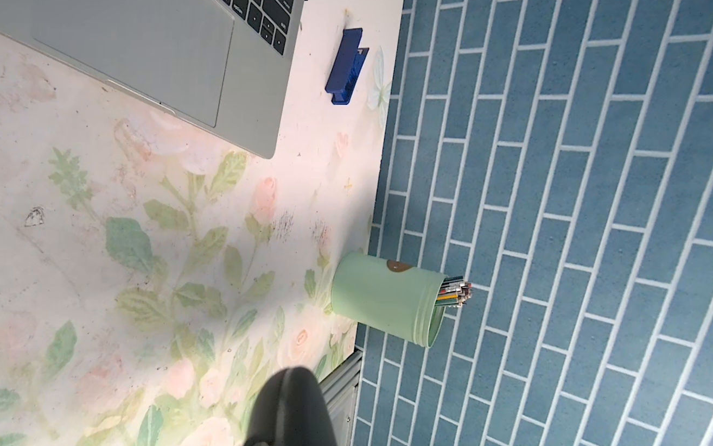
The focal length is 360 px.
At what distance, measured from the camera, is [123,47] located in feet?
0.725

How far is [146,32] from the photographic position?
23.4 cm

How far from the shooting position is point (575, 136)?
0.593 m

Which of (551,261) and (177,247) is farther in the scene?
(551,261)

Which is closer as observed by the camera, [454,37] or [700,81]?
[700,81]

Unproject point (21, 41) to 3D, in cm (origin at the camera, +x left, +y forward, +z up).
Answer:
(17.5, 17.2, 9.0)

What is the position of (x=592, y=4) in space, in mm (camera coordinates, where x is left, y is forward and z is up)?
(-309, 573, 272)

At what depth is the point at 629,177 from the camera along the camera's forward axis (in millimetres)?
573

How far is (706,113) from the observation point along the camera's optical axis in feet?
1.774

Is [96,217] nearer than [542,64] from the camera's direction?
Yes

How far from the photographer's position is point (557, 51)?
593 mm

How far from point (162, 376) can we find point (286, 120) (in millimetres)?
271

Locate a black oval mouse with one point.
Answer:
(292, 426)

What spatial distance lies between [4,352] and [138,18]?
214 millimetres

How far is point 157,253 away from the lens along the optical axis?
0.272m

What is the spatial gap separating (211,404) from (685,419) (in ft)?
2.138

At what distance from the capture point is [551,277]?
621 mm

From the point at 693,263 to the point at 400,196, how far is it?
1.317 ft
